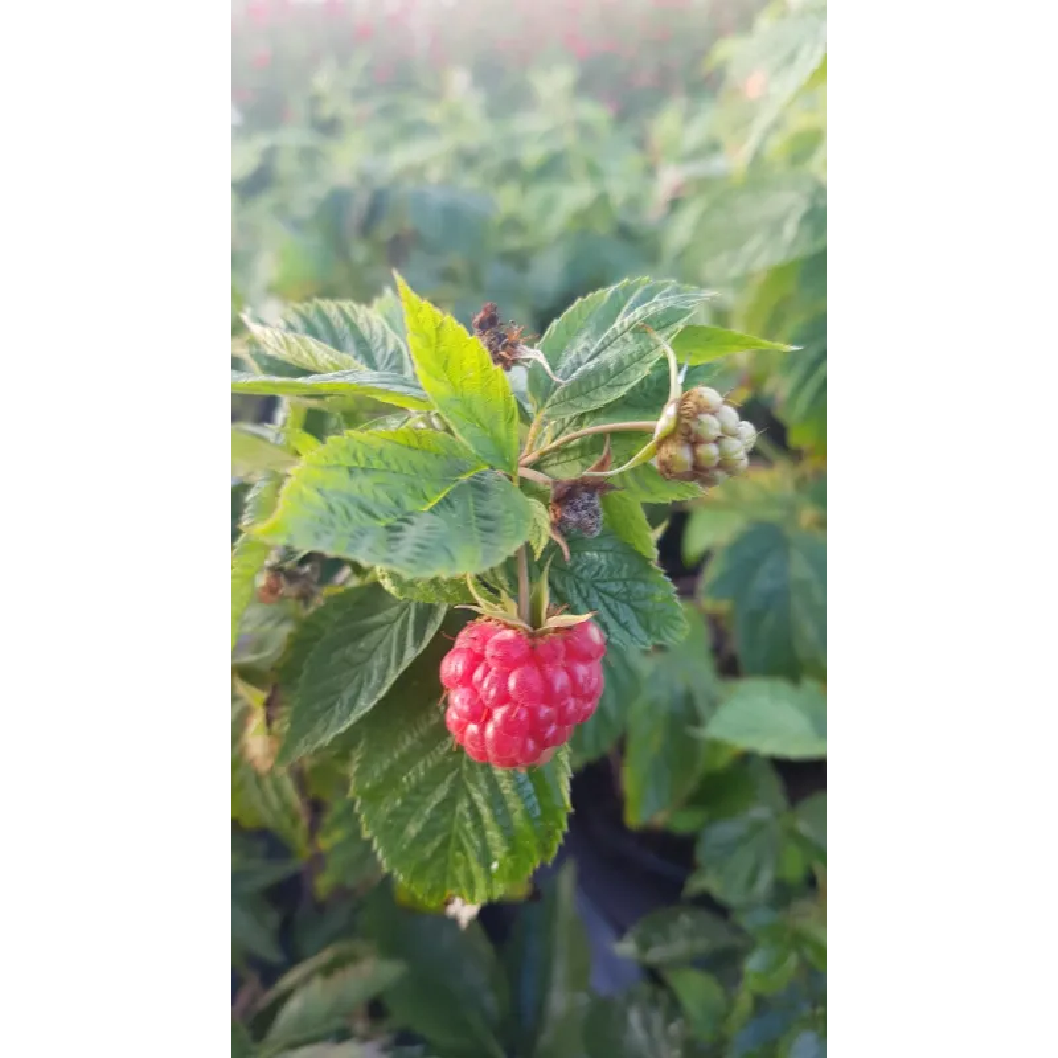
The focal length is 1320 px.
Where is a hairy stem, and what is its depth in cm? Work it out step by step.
Location: (586, 434)
Endpoints: (521, 458), (655, 422)
Size in pixels = √((655 - 521)² + (458 - 422)²) = 139 px
True size ≈ 1.9 cm
Depth = focal length · true size / size in pixels = 1320 · 1.9 / 139 = 18.0 cm
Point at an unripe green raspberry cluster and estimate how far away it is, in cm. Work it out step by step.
Location: (705, 441)
Endpoints: (675, 479), (732, 406)
Size in pixels = √((732 - 675)² + (479 - 406)²) = 93 px
True size ≈ 1.2 cm
Depth = focal length · true size / size in pixels = 1320 · 1.2 / 93 = 17.0 cm
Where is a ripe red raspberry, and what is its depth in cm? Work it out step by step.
Location: (520, 689)
Endpoints: (446, 724), (605, 651)
Size in pixels = √((605 - 446)² + (724 - 651)²) = 175 px
True size ≈ 2.5 cm
Depth = focal length · true size / size in pixels = 1320 · 2.5 / 175 = 18.9 cm
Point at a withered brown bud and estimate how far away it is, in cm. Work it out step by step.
Location: (499, 336)
Endpoints: (482, 306), (513, 365)
Size in pixels = √((513 - 482)² + (365 - 306)²) = 67 px
True size ≈ 1.0 cm
Depth = focal length · true size / size in pixels = 1320 · 1.0 / 67 = 19.7 cm
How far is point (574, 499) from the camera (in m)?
0.190
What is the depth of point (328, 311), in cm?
22.8
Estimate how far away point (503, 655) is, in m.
0.188
